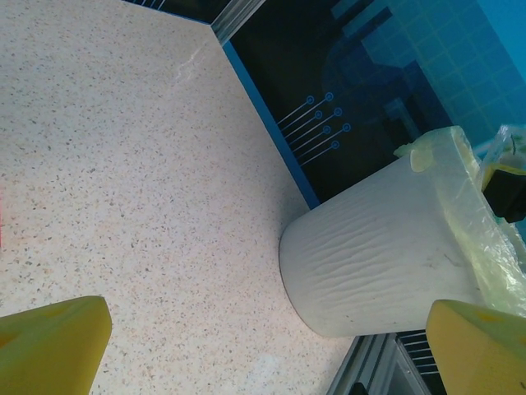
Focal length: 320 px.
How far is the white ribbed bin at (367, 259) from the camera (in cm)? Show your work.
Actual size ≈ 20.6 cm
Opposite edges: (341, 194), (402, 330)
Size in the image = √((402 - 341)² + (330 - 194)²) = 149 px
Depth = focal length · actual size / size in the image = 320 · 20.6 / 149 = 44.2 cm
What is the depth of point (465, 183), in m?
0.339
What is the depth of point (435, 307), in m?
0.088
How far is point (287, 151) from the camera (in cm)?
71.8
